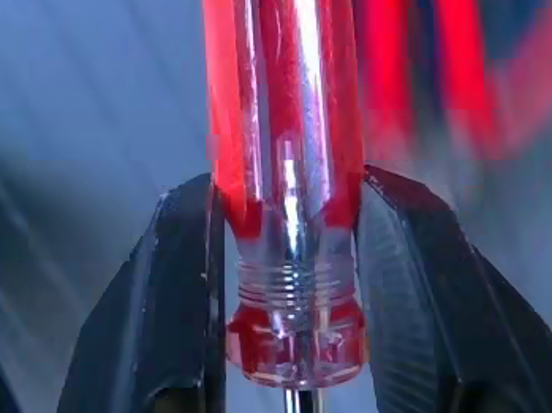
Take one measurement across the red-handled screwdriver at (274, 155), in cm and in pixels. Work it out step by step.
True span ≈ 2.3 cm
Opposite edges: (214, 160), (361, 149)
Apparent span = √((361 - 214)² + (160 - 149)²) = 147 px
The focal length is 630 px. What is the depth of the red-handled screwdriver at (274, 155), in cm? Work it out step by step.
Distance = focal length × true span / apparent span = 630 × 2.3 / 147 = 9.9 cm
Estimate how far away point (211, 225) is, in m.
0.083
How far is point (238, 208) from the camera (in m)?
0.097
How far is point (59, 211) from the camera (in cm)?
28.6
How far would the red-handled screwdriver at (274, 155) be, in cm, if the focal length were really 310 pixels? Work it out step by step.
Distance = focal length × true span / apparent span = 310 × 2.3 / 147 = 4.9 cm
